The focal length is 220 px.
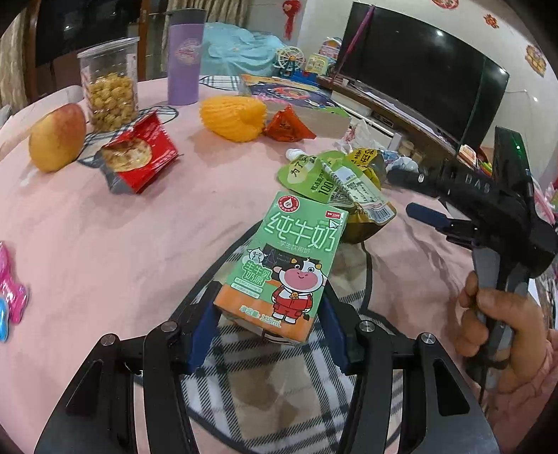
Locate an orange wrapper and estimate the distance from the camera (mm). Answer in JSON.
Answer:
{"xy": [286, 125], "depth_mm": 263}

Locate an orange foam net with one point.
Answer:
(231, 117)

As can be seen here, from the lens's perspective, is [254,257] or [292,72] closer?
[254,257]

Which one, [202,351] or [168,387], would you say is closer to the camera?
[168,387]

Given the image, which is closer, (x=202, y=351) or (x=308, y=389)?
(x=202, y=351)

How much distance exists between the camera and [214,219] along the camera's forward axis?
169 mm

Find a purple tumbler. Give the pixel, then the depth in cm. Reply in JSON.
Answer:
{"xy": [184, 55], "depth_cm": 26.0}

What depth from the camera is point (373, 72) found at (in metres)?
1.162

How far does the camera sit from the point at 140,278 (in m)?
0.121

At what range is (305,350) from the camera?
0.118 metres

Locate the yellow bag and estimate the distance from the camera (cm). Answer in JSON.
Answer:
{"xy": [363, 209], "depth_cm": 16.0}

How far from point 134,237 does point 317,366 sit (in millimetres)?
156

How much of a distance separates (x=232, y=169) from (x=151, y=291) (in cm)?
14.5

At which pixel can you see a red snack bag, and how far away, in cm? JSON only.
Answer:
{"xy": [137, 155], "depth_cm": 15.4}

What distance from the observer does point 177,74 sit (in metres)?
0.283

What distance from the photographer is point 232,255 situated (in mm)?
152

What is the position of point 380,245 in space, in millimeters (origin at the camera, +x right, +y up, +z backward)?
(98, -17, -195)

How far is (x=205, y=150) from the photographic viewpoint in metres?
0.231

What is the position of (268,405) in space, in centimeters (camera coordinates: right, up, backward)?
(-0.4, -9.7, -9.0)

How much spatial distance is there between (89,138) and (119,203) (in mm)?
195

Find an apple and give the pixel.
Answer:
[57,138]

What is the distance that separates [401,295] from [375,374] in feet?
0.434

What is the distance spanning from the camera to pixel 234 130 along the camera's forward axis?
0.230 metres
